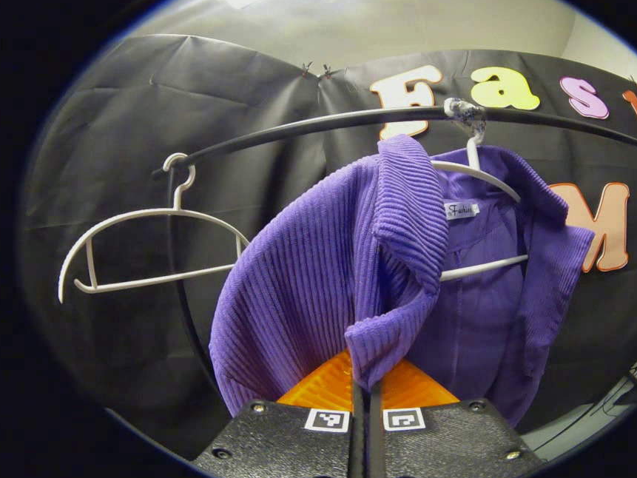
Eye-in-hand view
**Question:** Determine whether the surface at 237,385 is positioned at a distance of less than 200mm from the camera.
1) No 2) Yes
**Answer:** 2)

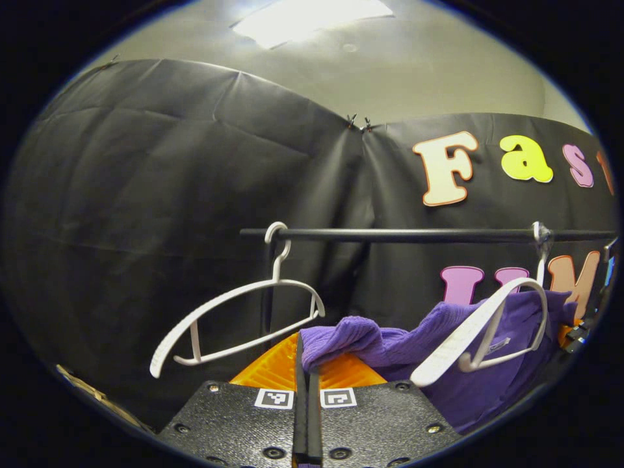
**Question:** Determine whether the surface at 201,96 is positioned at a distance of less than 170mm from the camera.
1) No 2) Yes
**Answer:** 1)

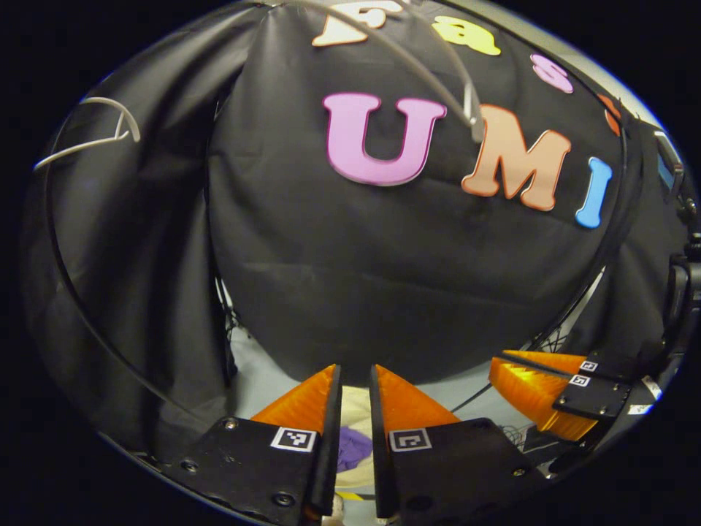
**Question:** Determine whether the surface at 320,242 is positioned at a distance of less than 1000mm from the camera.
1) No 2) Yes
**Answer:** 2)

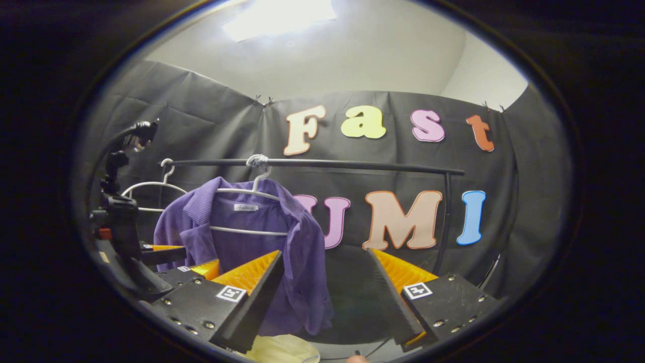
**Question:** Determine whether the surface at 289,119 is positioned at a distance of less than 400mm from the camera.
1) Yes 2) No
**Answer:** 2)

